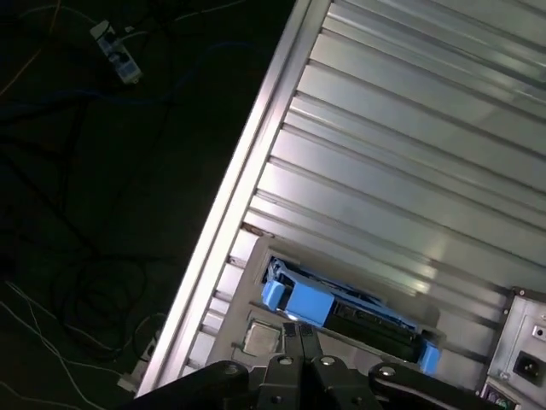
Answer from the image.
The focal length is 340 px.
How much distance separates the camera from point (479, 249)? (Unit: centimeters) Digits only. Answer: 38
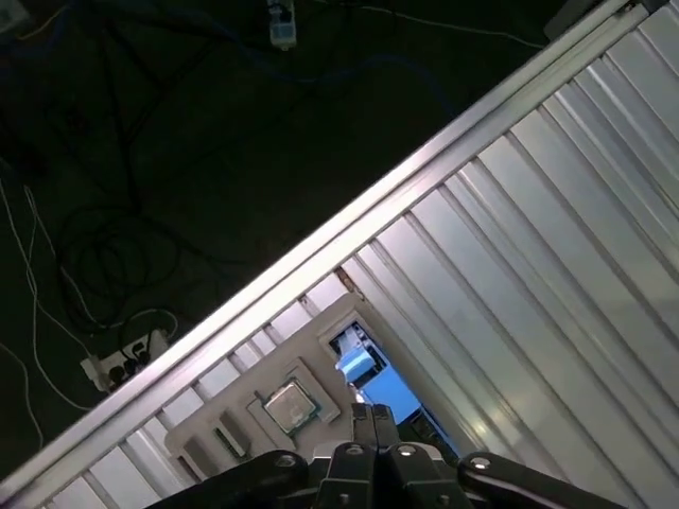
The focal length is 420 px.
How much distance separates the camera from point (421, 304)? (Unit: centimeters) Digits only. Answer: 38
